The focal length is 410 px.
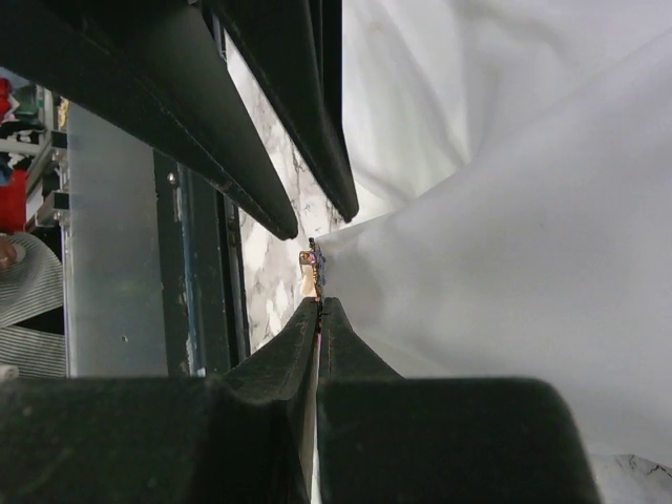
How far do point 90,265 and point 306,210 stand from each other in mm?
518

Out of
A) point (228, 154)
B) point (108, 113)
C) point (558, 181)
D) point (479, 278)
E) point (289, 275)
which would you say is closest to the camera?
point (108, 113)

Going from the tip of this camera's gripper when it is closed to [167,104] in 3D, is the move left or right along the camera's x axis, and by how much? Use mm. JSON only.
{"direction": "left", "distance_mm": 31}

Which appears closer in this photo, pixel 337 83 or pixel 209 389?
pixel 209 389

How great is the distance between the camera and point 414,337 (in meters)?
0.212

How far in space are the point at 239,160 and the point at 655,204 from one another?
146 mm

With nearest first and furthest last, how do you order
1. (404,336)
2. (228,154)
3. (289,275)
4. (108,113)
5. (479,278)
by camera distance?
(108,113)
(228,154)
(479,278)
(404,336)
(289,275)

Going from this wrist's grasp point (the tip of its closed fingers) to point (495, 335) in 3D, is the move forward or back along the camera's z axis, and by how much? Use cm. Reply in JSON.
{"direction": "forward", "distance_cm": 3.8}

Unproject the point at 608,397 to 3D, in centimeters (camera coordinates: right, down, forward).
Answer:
(10.4, 5.5, 15.8)

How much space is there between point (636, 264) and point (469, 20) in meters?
0.136

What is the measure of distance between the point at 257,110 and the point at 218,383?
32.2 centimetres

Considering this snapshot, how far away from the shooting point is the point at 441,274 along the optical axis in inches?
7.98

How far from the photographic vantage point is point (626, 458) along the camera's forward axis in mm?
156

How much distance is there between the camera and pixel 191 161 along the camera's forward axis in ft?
0.333

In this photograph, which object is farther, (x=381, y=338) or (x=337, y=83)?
(x=381, y=338)

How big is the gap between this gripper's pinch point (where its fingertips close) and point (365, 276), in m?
0.074

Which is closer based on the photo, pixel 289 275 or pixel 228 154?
pixel 228 154

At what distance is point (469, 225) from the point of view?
0.632 feet

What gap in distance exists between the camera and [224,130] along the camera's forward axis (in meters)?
0.111

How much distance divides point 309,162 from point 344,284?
4.76 inches

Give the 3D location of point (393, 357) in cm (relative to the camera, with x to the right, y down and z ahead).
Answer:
(2.9, 5.5, 22.1)

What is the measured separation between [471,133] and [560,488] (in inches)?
7.59

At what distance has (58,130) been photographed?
76.4cm

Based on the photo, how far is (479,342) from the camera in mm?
191

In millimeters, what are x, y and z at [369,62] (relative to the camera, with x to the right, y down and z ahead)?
(18, -115, 246)

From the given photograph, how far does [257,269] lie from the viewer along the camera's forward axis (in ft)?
1.083

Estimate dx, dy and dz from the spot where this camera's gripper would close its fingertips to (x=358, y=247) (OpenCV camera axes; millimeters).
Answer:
(17, -23, 72)
